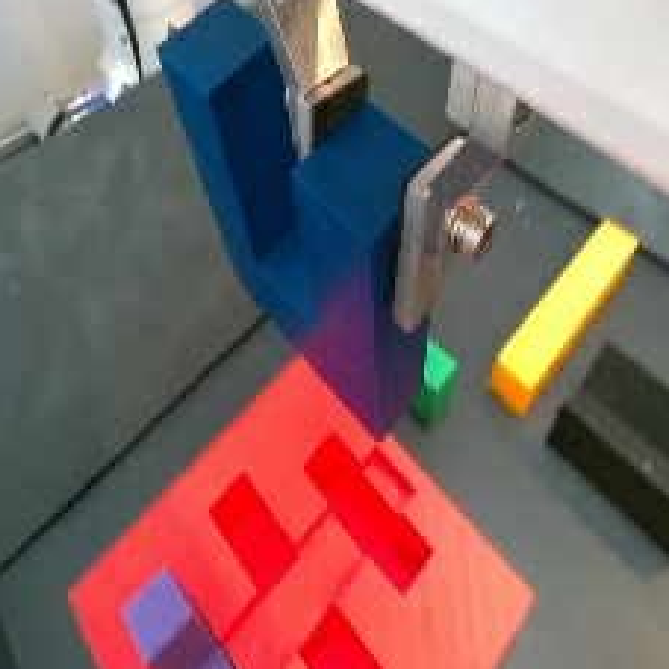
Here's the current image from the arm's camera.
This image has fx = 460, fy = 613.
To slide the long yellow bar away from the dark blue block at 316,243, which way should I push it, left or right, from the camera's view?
Right.
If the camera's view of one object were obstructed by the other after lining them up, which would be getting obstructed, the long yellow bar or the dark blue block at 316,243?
The long yellow bar.
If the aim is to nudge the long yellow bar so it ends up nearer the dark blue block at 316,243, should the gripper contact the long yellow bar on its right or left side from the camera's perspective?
Right.
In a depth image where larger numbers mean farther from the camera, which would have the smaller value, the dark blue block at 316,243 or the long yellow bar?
The dark blue block.
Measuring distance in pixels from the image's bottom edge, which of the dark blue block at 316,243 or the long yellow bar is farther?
The dark blue block.
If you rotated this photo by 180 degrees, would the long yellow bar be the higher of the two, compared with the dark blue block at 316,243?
Yes.
